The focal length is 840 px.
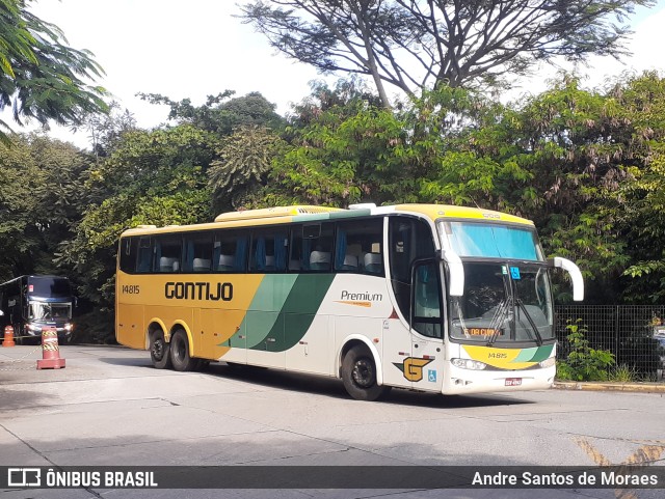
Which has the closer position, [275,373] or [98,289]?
[275,373]

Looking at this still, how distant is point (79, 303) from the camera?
4650cm

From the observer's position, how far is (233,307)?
18547mm

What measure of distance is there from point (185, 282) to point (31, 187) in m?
25.9

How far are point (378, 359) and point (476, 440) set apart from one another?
4.47 meters

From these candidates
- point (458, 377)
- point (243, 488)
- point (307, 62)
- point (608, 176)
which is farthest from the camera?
point (307, 62)

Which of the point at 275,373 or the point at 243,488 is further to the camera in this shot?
the point at 275,373

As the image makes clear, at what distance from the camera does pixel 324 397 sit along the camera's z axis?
15789 mm

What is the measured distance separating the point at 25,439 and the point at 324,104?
20232 millimetres

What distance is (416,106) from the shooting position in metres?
24.0

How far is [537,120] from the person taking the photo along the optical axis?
2086 cm

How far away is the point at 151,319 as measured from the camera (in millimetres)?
21469

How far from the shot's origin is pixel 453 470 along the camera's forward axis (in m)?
8.67

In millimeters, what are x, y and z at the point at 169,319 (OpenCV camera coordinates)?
(-4007, 1715, 20719)

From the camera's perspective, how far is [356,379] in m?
15.4

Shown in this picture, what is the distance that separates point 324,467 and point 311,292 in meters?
7.76

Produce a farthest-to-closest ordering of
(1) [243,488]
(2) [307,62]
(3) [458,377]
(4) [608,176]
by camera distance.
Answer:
1. (2) [307,62]
2. (4) [608,176]
3. (3) [458,377]
4. (1) [243,488]

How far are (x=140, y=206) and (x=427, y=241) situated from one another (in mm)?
21325

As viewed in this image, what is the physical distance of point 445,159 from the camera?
2180 centimetres

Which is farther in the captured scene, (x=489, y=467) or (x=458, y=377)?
(x=458, y=377)

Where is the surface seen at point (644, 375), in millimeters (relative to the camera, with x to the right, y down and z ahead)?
(6980, 2811, 18797)

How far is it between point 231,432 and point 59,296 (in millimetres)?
33634

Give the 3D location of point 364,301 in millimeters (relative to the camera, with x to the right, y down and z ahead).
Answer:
(572, 938, 15188)
